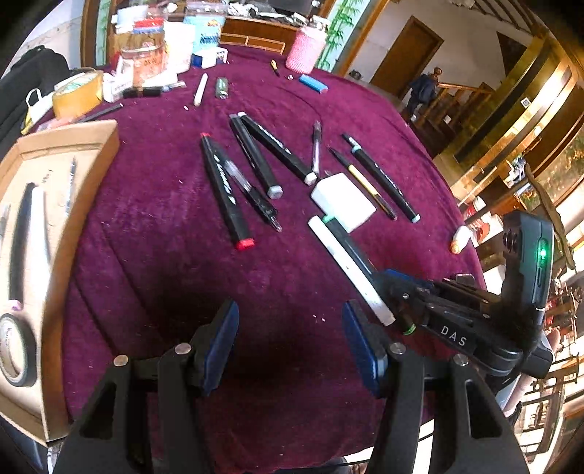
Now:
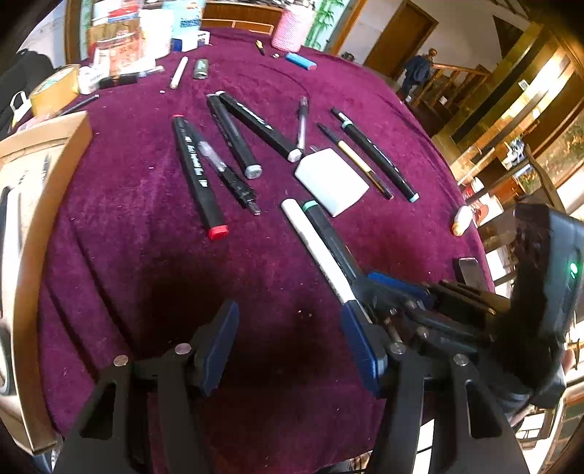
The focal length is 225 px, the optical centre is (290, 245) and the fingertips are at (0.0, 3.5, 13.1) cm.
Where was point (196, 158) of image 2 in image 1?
[224, 176]
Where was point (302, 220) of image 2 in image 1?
[324, 231]
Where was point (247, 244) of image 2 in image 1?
[270, 256]
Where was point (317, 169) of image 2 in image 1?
[330, 192]
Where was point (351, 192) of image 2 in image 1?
[360, 213]
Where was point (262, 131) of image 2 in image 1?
[281, 155]
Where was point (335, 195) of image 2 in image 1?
[346, 216]
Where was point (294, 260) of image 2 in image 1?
[310, 271]
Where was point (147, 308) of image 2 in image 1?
[179, 310]
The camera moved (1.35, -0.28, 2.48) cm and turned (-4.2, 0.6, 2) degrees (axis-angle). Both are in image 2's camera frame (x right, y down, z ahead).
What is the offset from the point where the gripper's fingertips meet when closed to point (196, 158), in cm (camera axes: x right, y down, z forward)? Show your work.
Match in image 1: (224, 176)
Lens distortion: too large to triangulate
Depth ≈ 16.7 cm
Right of the camera ≈ -7.9 cm
Down from the camera ≈ -7.3 cm
Offset = (right, down, depth) - fingertips = (-7.9, -7.3, 16.7) - (0.0, 3.5, 13.1) = (-7.9, -10.8, 3.6) cm
Would closing now pinch that exact spot? no
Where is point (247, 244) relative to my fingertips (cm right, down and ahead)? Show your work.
Match in image 1: (270, 256)
Lens distortion: small
With the camera's turn undone = (270, 256) rotated by (4.2, -0.6, -2) degrees = (268, 240)
Shift in x = 268 - 247 = 21 px
Pixels from centre = 268 - 290 = -22 px
Depth = (focal length × move right - pixels from centre × move ahead) / shift = (225 × 1.35 - (-22) × 2.48) / 21 = (303.75 - (-54.56)) / 21 = 358.31 / 21 = 17.1 cm
Right of the camera = (x - centre x) × depth / focal length = (247 - 290) × 17.1 / 225 = -3.3 cm
Down from the camera = (y - centre y) × depth / focal length = (244 - 245) × 17.1 / 225 = -0.1 cm
Offset = (right, down, depth) - fingertips = (-3.3, -0.1, 17.1) - (0.0, 3.5, 13.1) = (-3.3, -3.6, 4.0) cm
Would closing now pinch that exact spot? no
